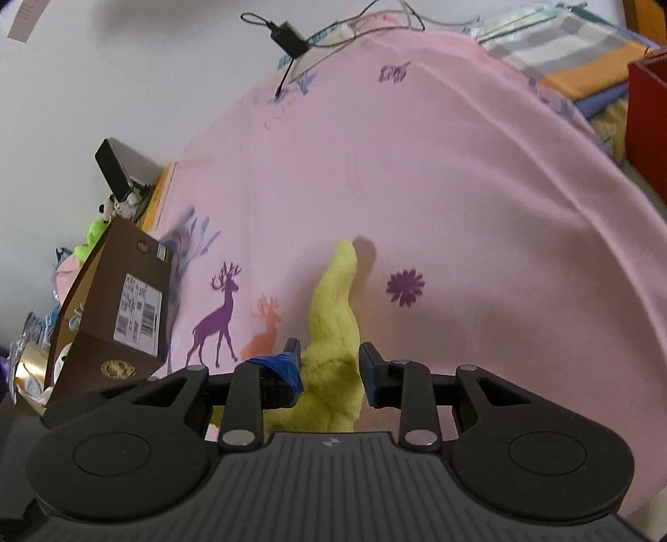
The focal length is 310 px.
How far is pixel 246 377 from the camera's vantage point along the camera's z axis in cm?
8.2

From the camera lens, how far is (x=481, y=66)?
0.241 metres

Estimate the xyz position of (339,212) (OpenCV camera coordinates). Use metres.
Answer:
(0.005, -0.049, 0.253)

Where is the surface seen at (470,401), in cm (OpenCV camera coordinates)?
(3.5, 3.3, 6.9)

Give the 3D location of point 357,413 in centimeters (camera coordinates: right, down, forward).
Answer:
(1.1, 6.7, 13.6)

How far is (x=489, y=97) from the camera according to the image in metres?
0.213

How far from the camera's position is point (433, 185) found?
8.24 inches

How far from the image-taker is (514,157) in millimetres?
178

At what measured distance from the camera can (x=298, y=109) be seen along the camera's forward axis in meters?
0.400

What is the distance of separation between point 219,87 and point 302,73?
22.5 cm

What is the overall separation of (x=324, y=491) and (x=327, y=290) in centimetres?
13.8

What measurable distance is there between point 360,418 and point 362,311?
69 millimetres

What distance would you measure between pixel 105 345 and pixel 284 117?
0.379 meters

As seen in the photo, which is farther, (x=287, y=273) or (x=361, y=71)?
(x=361, y=71)

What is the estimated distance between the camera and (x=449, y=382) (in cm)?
8.7

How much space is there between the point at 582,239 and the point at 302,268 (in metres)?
0.202

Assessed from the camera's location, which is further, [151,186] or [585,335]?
[151,186]

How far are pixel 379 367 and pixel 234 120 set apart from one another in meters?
0.598

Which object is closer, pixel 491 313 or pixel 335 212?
pixel 491 313

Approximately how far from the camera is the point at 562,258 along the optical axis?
137 millimetres

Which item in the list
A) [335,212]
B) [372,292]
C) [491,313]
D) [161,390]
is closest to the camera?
[161,390]

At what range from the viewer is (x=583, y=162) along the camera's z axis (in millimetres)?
145

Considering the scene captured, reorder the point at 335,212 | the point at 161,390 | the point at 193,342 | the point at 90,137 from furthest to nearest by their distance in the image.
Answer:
1. the point at 90,137
2. the point at 193,342
3. the point at 335,212
4. the point at 161,390
